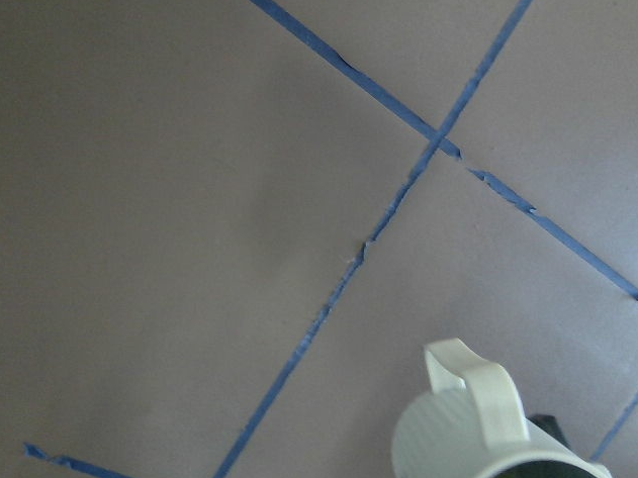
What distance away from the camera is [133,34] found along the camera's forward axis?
1.091 ft

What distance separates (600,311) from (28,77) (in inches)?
22.34

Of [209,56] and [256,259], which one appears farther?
[256,259]

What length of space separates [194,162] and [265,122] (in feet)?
0.207

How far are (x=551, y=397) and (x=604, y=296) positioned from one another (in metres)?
0.126

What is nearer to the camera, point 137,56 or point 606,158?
point 137,56

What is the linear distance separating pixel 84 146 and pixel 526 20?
14.58 inches

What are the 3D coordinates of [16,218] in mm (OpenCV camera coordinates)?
(-222, -15, 346)

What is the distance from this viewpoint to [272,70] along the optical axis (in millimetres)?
361

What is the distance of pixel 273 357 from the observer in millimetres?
425

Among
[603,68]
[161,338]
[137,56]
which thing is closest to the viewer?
[137,56]

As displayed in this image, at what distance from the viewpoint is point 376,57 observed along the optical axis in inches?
14.85

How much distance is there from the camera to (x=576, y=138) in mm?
440

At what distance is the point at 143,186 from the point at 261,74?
12.5cm

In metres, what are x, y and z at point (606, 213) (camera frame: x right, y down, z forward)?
(0.289, -0.025, 0.472)

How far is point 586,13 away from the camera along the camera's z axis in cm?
41.0

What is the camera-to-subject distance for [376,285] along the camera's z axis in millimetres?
431

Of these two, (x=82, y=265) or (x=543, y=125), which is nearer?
(x=82, y=265)

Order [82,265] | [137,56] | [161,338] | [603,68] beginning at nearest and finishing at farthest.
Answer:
1. [137,56]
2. [82,265]
3. [161,338]
4. [603,68]

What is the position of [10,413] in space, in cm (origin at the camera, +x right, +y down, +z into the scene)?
(-25.1, 14.3, 38.1)

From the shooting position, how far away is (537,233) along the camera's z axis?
0.458 m

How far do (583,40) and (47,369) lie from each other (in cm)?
53.6

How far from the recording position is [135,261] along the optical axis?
1.229 ft
